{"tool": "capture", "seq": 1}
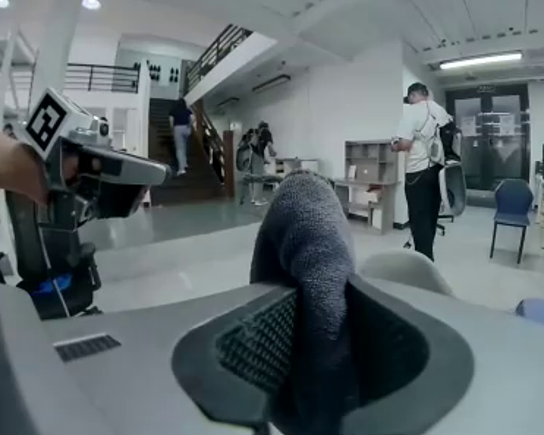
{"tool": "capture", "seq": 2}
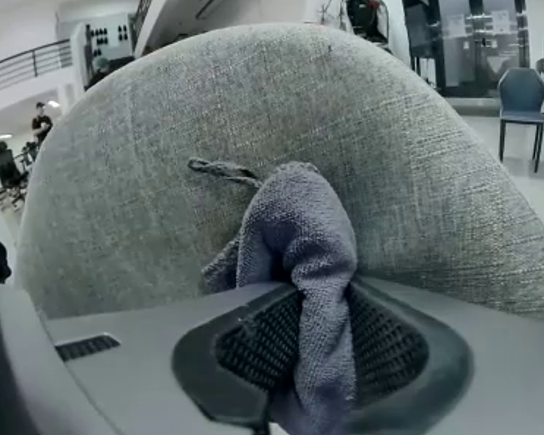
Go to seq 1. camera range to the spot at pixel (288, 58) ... 3.48 m
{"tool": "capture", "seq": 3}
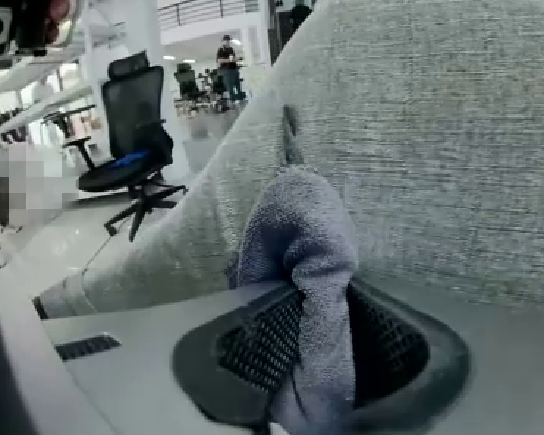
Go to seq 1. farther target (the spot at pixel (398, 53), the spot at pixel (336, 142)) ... the spot at pixel (336, 142)
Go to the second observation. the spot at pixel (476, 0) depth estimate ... 1.69 m
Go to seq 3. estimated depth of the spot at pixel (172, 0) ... 5.34 m
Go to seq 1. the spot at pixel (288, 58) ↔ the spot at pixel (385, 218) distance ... 3.37 m
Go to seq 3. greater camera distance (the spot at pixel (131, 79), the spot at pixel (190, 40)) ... the spot at pixel (190, 40)
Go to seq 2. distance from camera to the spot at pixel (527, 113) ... 0.94 m
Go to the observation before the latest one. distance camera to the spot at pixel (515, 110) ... 1.05 m
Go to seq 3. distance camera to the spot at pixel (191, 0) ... 5.46 m
